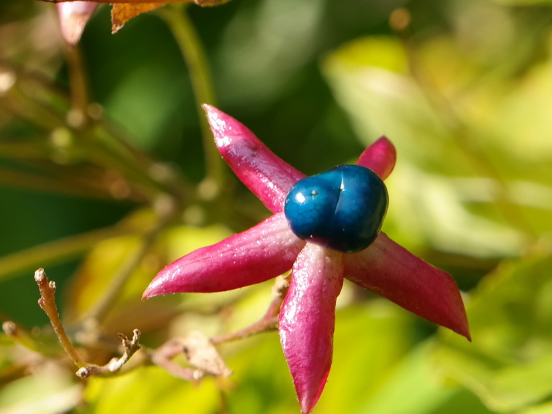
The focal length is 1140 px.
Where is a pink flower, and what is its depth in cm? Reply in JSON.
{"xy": [306, 263], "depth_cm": 8.0}
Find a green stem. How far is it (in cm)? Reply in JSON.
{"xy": [197, 80], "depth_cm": 11.5}
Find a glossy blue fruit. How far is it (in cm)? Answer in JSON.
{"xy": [338, 208], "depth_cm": 7.8}
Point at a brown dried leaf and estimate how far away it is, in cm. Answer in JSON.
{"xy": [204, 355], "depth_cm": 9.1}
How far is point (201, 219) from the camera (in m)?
0.127
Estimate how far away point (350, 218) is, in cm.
7.8
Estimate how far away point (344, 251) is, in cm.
8.0
